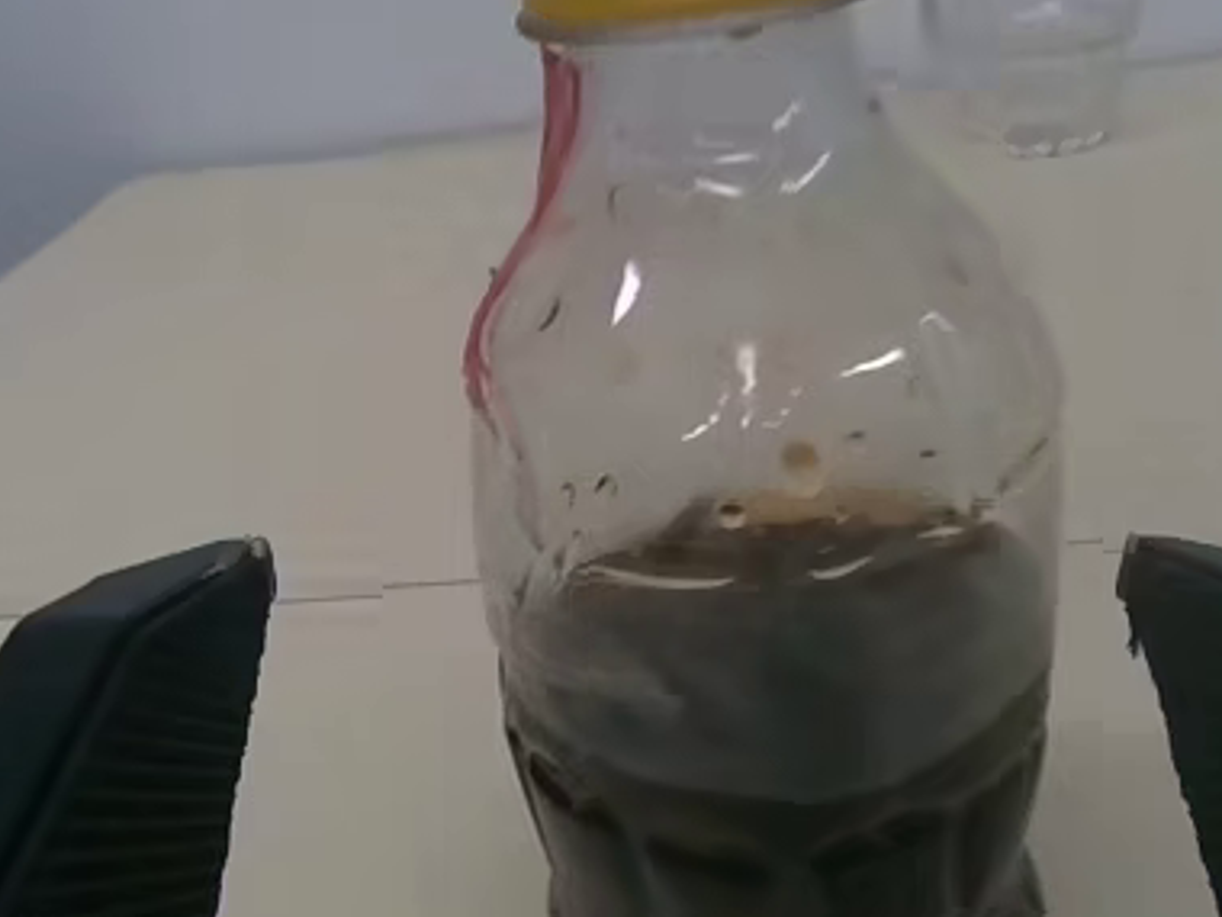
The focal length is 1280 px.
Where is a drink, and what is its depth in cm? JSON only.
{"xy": [776, 757], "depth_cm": 12.7}
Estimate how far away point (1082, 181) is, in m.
0.445
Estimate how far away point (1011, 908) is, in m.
0.151
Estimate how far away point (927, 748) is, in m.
0.129
